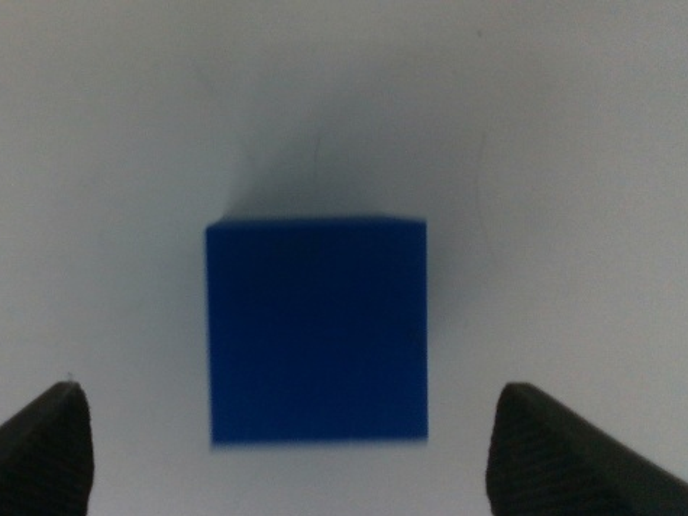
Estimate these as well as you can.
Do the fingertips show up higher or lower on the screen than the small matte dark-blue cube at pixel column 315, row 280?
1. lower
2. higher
1
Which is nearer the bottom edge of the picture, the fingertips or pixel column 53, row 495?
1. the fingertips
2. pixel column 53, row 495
2
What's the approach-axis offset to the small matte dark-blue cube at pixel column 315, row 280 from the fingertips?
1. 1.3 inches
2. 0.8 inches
1
